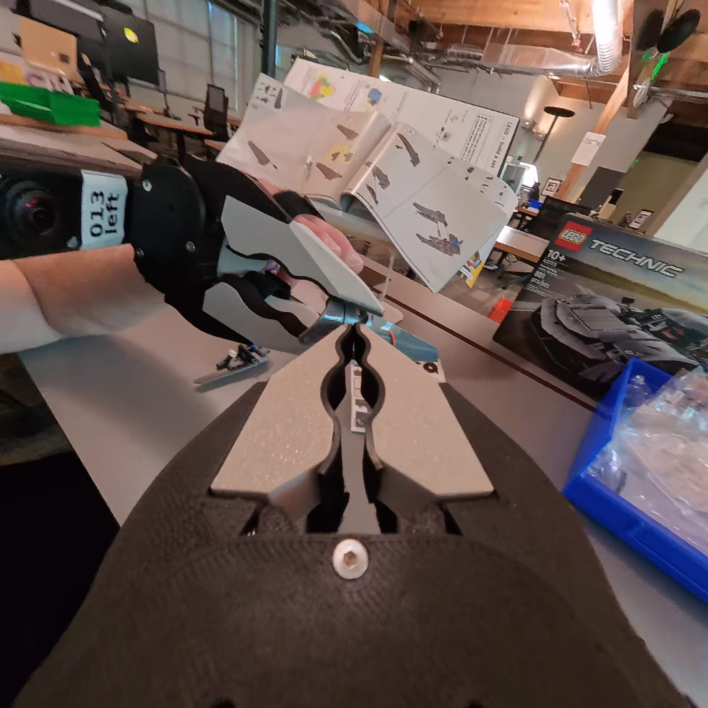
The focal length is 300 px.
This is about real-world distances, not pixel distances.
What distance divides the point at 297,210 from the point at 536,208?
4657 mm

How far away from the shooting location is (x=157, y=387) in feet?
1.155

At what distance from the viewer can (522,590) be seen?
46mm

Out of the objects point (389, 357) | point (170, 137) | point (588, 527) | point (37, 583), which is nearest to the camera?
point (389, 357)

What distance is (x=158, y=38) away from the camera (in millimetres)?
4957

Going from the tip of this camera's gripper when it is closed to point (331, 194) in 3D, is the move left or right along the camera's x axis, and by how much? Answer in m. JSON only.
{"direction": "left", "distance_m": 0.037}

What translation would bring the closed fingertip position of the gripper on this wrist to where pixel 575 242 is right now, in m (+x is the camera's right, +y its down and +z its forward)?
(0.373, -0.173, 0.349)

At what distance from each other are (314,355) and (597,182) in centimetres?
482.9

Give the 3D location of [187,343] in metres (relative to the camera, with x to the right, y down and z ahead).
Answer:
(-0.238, -0.015, 0.423)

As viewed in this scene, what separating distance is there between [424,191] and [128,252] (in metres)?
0.421

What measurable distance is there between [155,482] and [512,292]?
13.022 feet

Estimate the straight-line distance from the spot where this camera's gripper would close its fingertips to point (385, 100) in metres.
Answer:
0.599

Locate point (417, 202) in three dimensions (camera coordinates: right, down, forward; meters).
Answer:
(0.101, -0.242, 0.476)

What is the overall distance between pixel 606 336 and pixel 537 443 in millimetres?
247

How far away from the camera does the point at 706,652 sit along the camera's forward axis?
260mm

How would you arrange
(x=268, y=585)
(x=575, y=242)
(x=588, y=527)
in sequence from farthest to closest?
1. (x=575, y=242)
2. (x=588, y=527)
3. (x=268, y=585)

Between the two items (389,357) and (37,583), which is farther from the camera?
(37,583)

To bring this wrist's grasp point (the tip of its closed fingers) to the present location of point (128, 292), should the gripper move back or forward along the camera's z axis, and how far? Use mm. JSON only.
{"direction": "forward", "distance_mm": 158}

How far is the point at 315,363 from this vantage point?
0.103 metres

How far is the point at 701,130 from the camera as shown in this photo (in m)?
4.990

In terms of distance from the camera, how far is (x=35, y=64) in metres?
1.580

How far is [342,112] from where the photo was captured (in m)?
0.536

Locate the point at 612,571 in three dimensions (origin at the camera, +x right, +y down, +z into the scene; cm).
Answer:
(26.0, 21.9, 29.9)

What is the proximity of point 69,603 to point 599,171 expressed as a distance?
5.020 metres

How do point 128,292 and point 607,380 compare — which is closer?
point 128,292

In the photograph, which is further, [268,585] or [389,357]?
[389,357]

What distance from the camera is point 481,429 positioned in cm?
7.9
